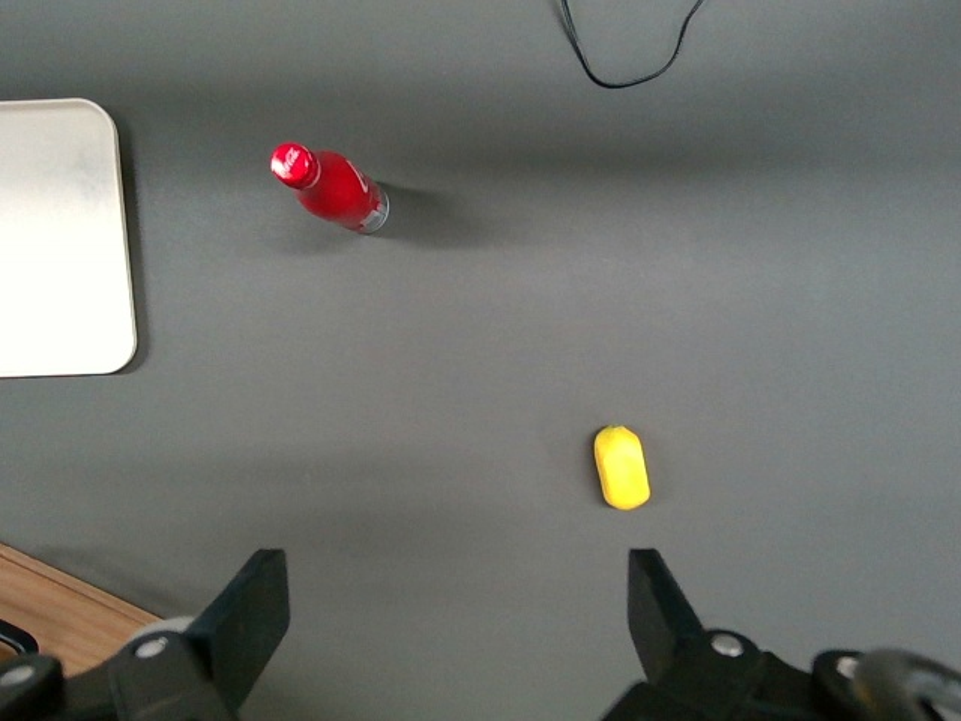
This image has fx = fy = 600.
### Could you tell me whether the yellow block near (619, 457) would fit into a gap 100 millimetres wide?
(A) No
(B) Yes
B

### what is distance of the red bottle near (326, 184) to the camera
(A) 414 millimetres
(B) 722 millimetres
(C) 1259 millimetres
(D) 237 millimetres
A

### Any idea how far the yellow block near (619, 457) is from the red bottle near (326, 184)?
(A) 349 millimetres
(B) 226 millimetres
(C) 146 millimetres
A

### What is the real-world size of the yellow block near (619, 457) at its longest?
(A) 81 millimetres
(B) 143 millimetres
A

